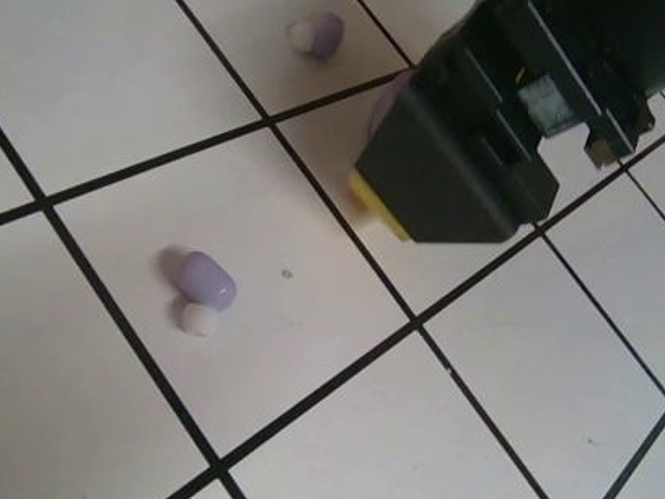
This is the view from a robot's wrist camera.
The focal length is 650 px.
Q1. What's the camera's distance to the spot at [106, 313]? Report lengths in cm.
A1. Maybe 19.3 cm.

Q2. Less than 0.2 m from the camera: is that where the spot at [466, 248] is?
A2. No

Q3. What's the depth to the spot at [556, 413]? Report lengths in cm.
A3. The spot at [556, 413] sits about 26.5 cm away.

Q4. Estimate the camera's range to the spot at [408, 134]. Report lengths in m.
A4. Roughly 0.206 m.

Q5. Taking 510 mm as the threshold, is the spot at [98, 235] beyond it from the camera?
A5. No

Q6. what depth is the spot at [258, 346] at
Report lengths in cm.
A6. Somewhere near 21.3 cm.

